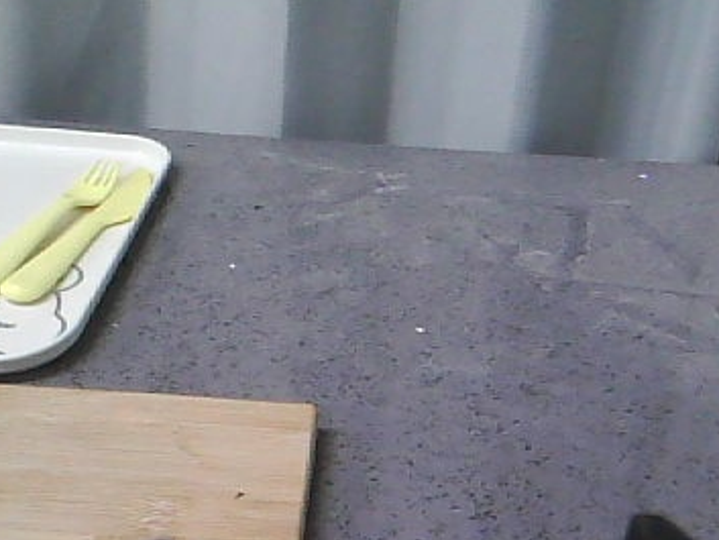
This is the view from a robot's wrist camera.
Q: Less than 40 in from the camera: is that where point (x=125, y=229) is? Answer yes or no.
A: yes
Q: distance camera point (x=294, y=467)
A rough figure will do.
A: 15 in or so.
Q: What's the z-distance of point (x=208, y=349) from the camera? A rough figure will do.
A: Its depth is about 19 in.
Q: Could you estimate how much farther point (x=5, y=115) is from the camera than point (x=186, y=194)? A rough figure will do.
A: Around 5 in deeper.
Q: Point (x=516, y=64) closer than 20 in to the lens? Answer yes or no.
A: no
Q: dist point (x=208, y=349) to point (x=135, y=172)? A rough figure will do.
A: I'd say 8 in.
